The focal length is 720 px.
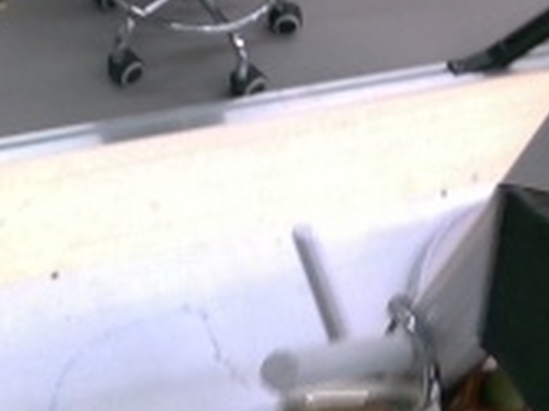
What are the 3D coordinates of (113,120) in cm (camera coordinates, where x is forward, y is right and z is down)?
(120.7, -28.0, -14.8)

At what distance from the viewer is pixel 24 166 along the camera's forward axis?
1.173ft

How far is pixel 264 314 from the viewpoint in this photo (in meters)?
0.317

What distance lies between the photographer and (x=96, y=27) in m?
1.326

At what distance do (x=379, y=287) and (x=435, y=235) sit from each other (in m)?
0.041

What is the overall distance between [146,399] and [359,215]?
0.143 metres

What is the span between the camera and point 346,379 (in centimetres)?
15.1

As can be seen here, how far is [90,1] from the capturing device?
4.471 feet

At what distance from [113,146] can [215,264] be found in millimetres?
98

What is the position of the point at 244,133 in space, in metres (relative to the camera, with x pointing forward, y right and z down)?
(0.403, -0.018, -0.041)

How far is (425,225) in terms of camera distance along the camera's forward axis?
0.367m

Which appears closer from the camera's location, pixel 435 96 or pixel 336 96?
pixel 435 96

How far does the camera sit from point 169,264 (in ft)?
1.054

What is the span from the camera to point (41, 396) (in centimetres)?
27.4

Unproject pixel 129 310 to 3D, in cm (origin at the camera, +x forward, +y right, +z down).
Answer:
(30.4, -6.3, 4.5)

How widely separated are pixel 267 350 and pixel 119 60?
996mm

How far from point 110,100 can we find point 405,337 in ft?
3.732

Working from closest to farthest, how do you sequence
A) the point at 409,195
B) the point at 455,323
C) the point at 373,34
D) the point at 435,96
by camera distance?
the point at 455,323
the point at 409,195
the point at 435,96
the point at 373,34

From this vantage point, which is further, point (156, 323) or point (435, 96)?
point (435, 96)

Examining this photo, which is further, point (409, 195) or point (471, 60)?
point (471, 60)

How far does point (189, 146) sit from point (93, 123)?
851 mm

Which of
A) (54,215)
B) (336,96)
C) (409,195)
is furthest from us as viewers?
(336,96)

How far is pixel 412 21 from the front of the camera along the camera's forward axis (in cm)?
153.1
